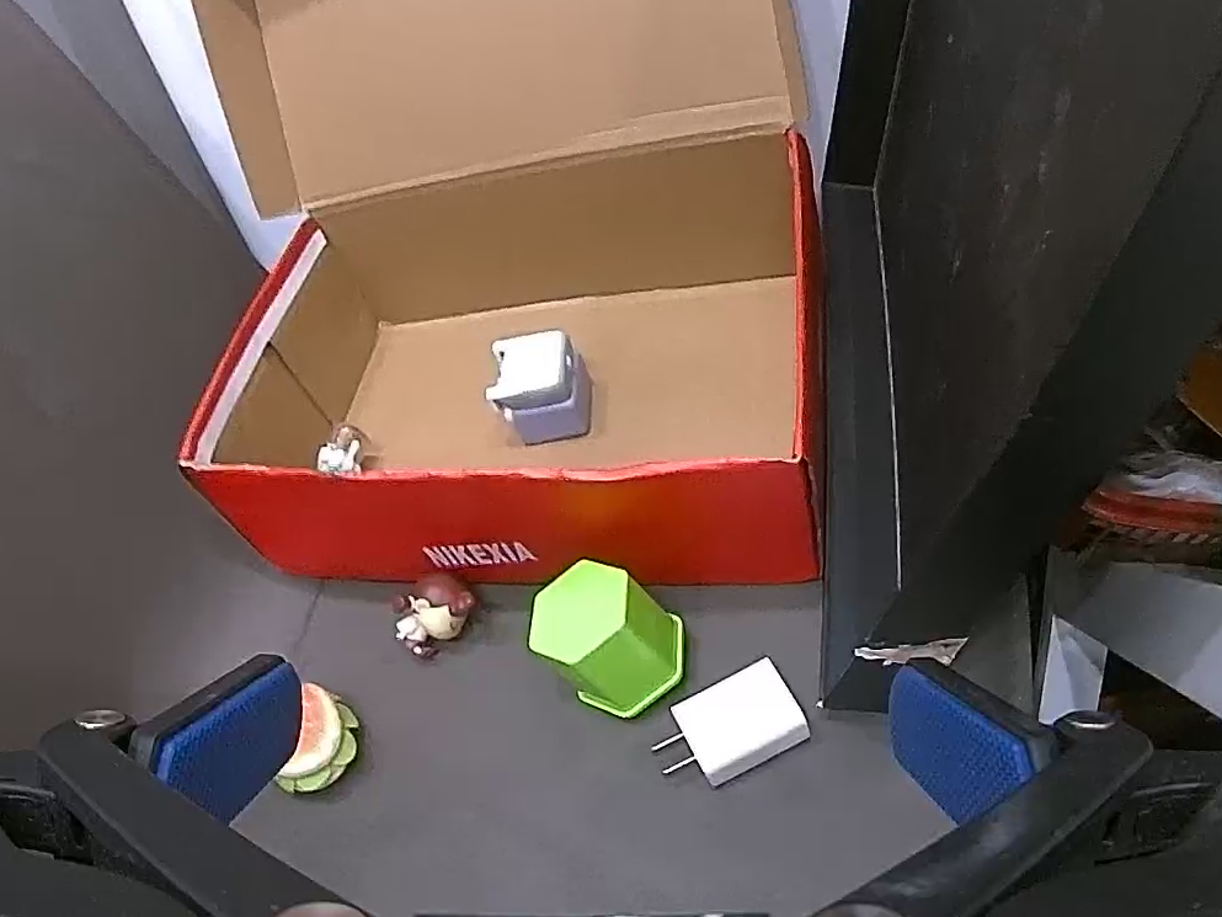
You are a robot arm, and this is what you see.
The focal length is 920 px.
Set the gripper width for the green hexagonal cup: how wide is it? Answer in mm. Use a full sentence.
The breadth of the green hexagonal cup is about 45 millimeters.

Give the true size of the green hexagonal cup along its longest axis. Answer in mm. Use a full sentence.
The maximum extent of the green hexagonal cup is roughly 66 millimeters.

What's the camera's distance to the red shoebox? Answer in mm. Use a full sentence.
From the look of it, the red shoebox is 440 millimeters from the camera.

